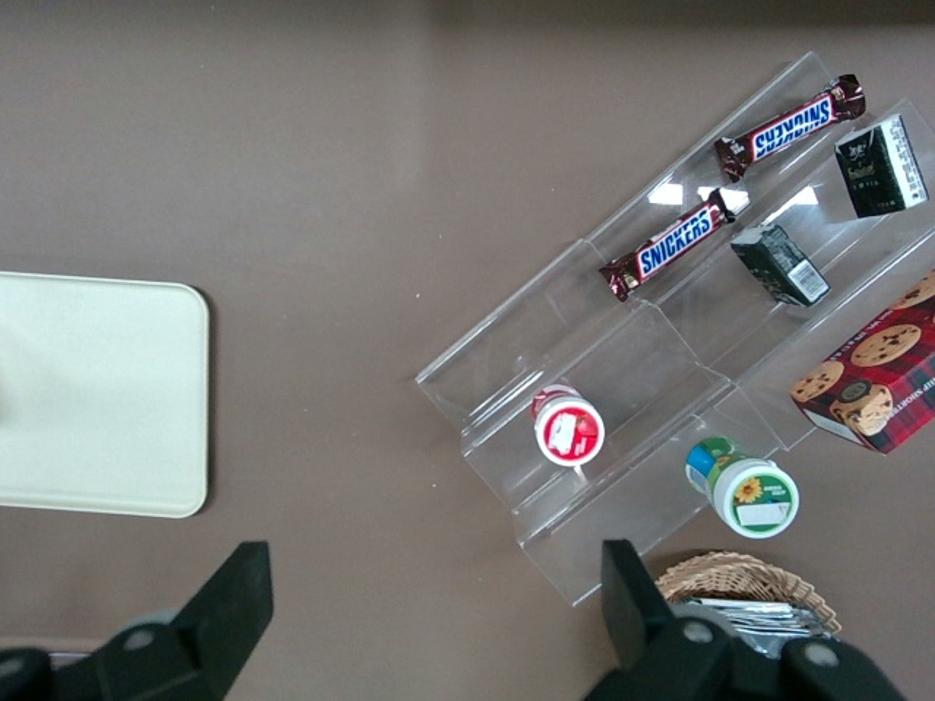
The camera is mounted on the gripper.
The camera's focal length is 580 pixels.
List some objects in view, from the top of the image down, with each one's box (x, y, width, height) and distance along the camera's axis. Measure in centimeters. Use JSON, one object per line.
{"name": "clear plastic organizer", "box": [416, 54, 519, 549], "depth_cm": 59.8}
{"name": "chocolate bar", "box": [600, 190, 135, 111], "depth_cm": 52.8}
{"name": "chocolate bar", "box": [730, 225, 100, 82], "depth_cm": 48.4}
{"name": "white red-lidded container", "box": [532, 384, 73, 83], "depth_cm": 41.4}
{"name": "white green-lidded container", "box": [685, 437, 114, 102], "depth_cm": 37.7}
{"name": "wicker basket", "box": [656, 552, 186, 82], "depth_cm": 59.4}

